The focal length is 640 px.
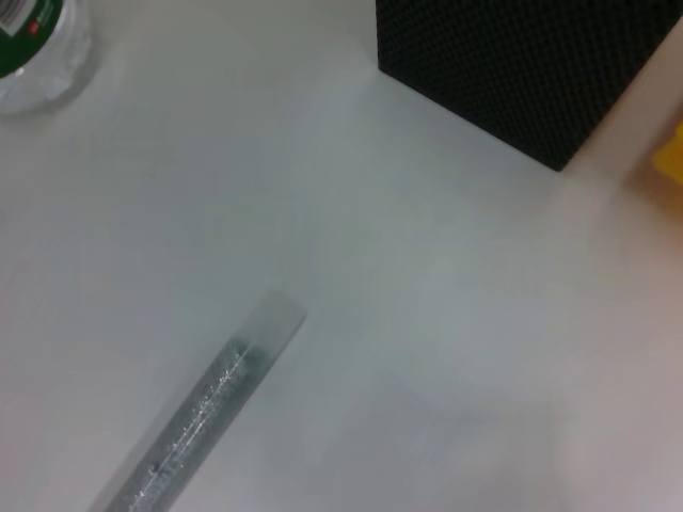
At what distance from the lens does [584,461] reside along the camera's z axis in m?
0.197

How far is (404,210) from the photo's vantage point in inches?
8.46

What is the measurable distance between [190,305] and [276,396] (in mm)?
41

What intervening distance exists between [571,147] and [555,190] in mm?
22

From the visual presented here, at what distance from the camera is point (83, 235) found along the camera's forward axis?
0.220 meters

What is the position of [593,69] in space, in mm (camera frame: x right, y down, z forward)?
(58, -45, 155)

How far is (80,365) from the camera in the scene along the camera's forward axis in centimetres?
21.2

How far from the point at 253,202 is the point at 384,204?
0.044 m

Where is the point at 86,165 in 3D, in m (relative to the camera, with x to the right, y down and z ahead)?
(-0.090, -0.032, 0.224)

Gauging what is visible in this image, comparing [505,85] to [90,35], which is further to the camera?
[90,35]

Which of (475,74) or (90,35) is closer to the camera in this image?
(475,74)

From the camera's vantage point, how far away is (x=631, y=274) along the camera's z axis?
0.678 ft

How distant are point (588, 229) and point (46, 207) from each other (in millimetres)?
181

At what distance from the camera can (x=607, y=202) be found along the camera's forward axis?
0.694 feet

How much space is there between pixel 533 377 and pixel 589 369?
0.69 inches

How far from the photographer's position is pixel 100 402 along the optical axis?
0.685 ft

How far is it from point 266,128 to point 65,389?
4.26 inches

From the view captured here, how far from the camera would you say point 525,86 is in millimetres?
179

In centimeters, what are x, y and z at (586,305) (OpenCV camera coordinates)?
(7.5, 1.5, 20.6)

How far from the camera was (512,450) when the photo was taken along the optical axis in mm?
199

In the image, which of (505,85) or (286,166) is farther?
(286,166)
